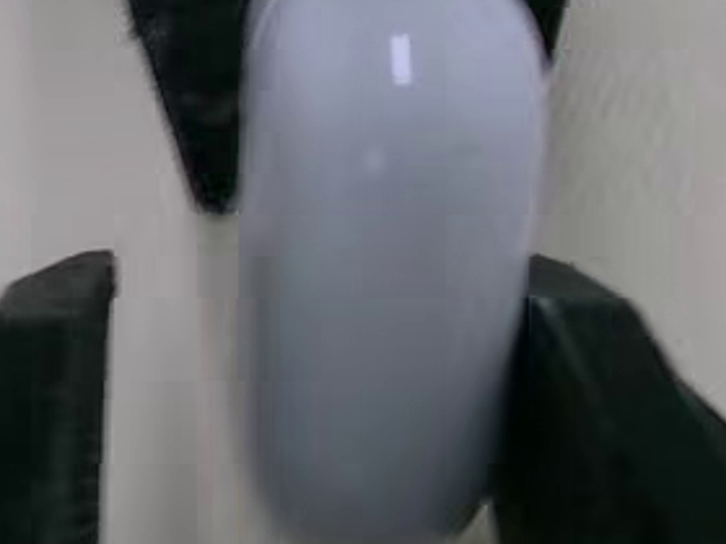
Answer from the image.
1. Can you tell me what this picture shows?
A blurry close-up of a smooth, rounded, pale grey-white object among dark gripper parts, against a light background.
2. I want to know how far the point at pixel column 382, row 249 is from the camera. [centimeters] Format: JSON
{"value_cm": 7.0}
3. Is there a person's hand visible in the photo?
No, there is no hand in view.
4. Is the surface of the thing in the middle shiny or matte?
It looks smooth and shiny, with a bright reflection near the top.
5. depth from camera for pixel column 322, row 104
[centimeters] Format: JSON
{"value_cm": 6.8}
